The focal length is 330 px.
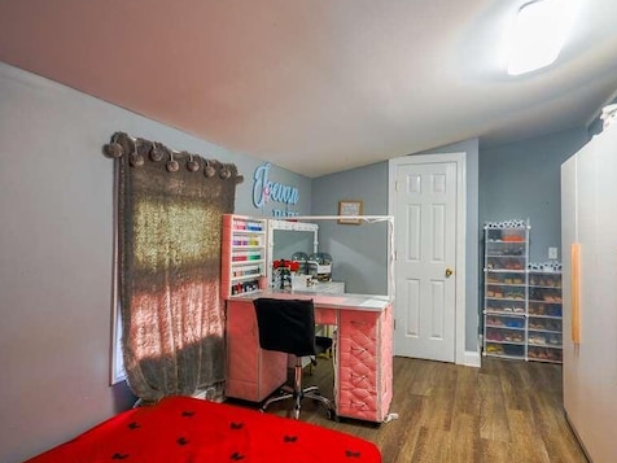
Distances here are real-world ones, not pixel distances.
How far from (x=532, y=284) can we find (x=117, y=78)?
432 cm

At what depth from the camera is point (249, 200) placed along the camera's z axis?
10.4 feet

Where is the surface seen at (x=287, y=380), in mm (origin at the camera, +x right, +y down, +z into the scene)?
(-179, 1346, 3003)

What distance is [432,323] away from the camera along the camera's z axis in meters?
3.66

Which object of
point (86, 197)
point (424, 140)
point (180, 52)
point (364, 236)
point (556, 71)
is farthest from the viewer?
point (364, 236)

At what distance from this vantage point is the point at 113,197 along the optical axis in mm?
1993

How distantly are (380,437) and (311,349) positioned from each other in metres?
0.74

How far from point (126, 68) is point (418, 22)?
1.37 m

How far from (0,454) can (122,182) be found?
1.36m

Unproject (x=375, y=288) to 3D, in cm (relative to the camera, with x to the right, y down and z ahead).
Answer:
(83, 70, 400)

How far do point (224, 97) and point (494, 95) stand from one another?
6.51ft

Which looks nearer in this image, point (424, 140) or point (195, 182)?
point (195, 182)

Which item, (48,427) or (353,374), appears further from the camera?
(353,374)

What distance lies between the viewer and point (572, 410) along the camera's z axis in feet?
7.03

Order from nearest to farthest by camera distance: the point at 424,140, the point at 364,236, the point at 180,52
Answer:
the point at 180,52
the point at 424,140
the point at 364,236

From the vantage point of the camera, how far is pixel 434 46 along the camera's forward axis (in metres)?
1.69

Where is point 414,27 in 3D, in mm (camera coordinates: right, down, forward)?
(498, -948, 1520)

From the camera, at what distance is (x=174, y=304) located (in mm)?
2298

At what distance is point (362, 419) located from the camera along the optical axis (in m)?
2.34

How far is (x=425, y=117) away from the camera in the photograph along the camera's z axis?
2729 millimetres

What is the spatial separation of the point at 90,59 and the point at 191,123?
2.69 feet

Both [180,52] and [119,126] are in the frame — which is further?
[119,126]

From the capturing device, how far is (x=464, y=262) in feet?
11.6
